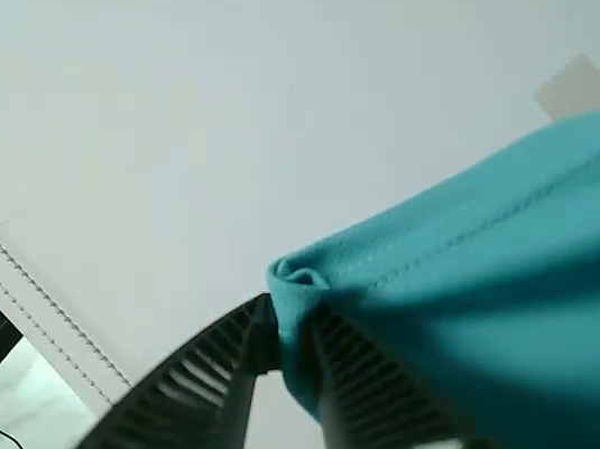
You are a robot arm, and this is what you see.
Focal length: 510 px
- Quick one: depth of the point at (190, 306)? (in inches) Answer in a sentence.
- The point at (190, 306) appears at a camera distance of 13.6 inches.
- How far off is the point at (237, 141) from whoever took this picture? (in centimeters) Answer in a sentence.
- The distance from the camera to the point at (237, 141) is 33.1 centimeters.
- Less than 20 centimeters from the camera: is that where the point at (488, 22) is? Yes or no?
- No.
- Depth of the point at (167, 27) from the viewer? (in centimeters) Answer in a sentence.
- In this image, the depth of the point at (167, 27) is roughly 32.6 centimeters.
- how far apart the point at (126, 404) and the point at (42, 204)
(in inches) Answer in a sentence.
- The 3D distance between the point at (126, 404) and the point at (42, 204) comes to 11.6 inches.
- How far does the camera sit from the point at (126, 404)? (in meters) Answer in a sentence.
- In this image, the depth of the point at (126, 404) is roughly 0.091 meters.
